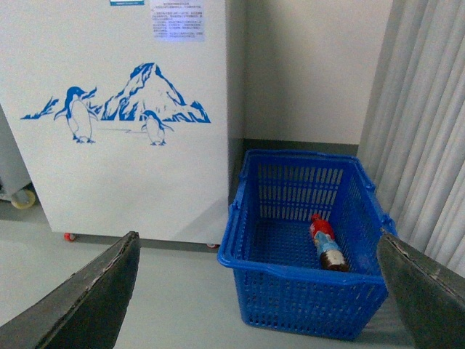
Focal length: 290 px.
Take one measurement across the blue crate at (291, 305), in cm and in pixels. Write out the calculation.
True size: about 46.3 cm
Edges: (293, 332), (322, 153)
Size in the image = sqrt((322 - 293)^2 + (332 - 153)^2) = 181 px
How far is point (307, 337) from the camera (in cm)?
64.2
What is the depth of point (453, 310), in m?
0.070
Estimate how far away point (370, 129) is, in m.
0.947
